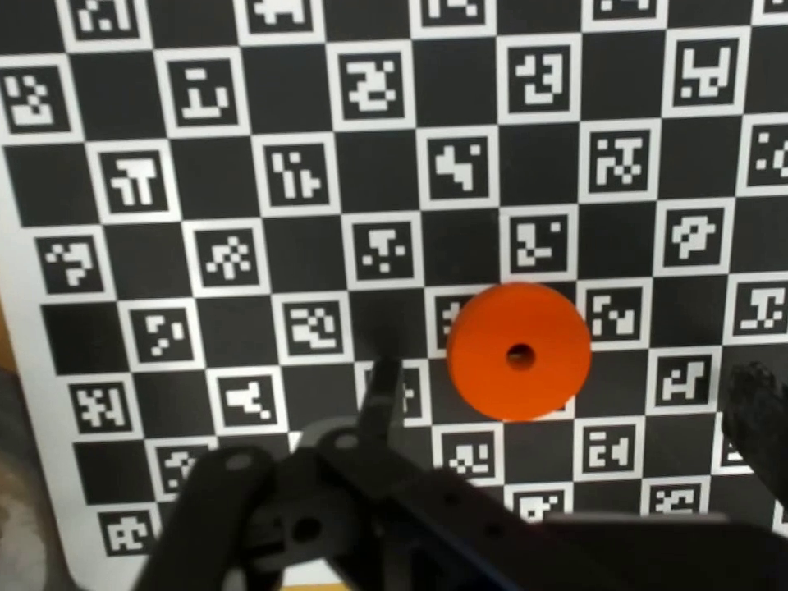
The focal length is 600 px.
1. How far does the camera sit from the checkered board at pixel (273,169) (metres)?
About 0.147 m from the camera.
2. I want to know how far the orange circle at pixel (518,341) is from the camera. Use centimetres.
Maybe 15.0 cm.
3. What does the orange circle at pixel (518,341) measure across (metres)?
I'd put it at 0.036 m.
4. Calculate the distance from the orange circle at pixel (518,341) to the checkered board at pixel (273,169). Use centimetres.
roughly 7.3 cm
